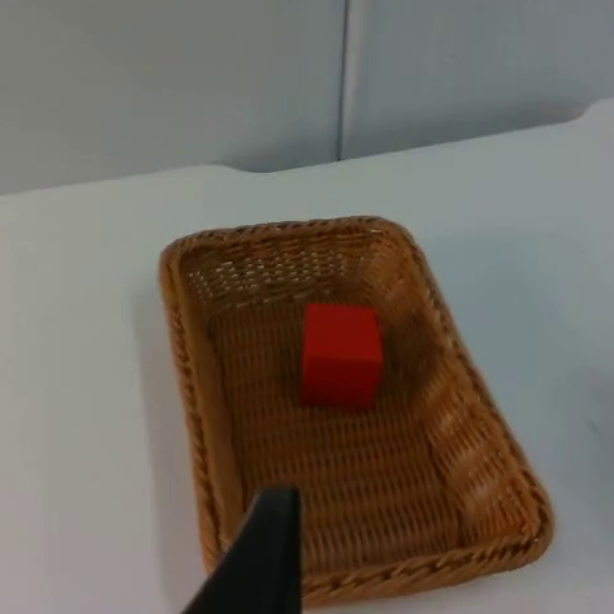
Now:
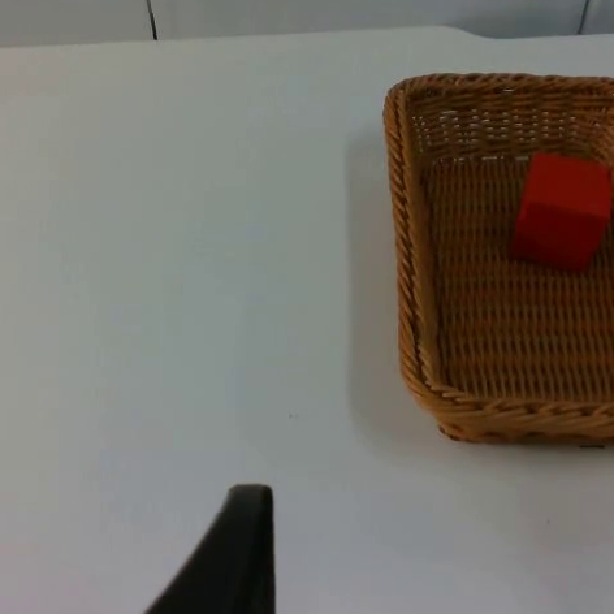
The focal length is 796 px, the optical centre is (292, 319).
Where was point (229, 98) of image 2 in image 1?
[0, 265]
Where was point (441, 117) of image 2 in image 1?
[218, 269]
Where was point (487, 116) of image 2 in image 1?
[260, 263]
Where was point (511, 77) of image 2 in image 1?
[276, 226]
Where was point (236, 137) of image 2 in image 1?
[11, 308]
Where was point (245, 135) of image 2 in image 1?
[21, 305]
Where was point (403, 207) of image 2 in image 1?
[189, 379]
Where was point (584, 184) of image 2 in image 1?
[356, 330]
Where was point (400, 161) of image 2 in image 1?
[180, 330]
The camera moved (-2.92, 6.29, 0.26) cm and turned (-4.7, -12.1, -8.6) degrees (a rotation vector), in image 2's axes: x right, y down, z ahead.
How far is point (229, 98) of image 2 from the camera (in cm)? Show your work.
Match in image 1: (0, 265)
Lens distortion: small
Corrected for the turn = (0, 265) rotated by (4.7, 12.1, 8.6) degrees = (192, 174)
Shift in y = 174 - 98 = 76 px
Pixels from centre = 174 - 319 = -145 px
Depth = (focal length · move down - pixels from centre · move ahead) / shift = (796 · 6.29 - (-145) · 0.26) / 76 = (5006.84 - (-37.7)) / 76 = 5044.54 / 76 = 66.4 cm
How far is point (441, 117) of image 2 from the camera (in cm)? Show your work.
Match in image 1: (218, 269)
Lens distortion: small
Corrected for the turn = (218, 269) rotated by (4.7, 12.1, 8.6) degrees = (400, 205)
Shift in y = 205 - 117 = 88 px
Pixels from centre = 205 - 319 = -114 px
Depth = (focal length · move down - pixels from centre · move ahead) / shift = (796 · 6.29 - (-114) · 0.26) / 88 = (5006.84 - (-29.64)) / 88 = 5036.48 / 88 = 57.2 cm
